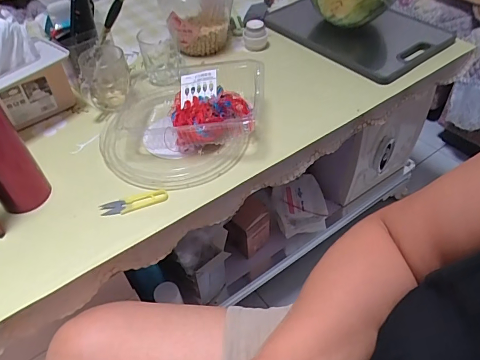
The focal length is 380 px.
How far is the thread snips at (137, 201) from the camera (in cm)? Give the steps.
Opposite edges: (101, 213), (168, 195)
Real size ≈ 9.7 cm
Apparent size = √((168 − 101)² + (213 − 195)²) = 69 px
Distance from the camera = focal length × real size ÷ apparent size = 380 × 9.7 ÷ 69 = 53.4 cm
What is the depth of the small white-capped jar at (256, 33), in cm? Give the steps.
Opposite edges: (255, 19), (255, 51)
Real size ≈ 7.1 cm
Apparent size = 51 − 19 = 32 px
Distance from the camera = focal length × real size ÷ apparent size = 380 × 7.1 ÷ 32 = 84.3 cm
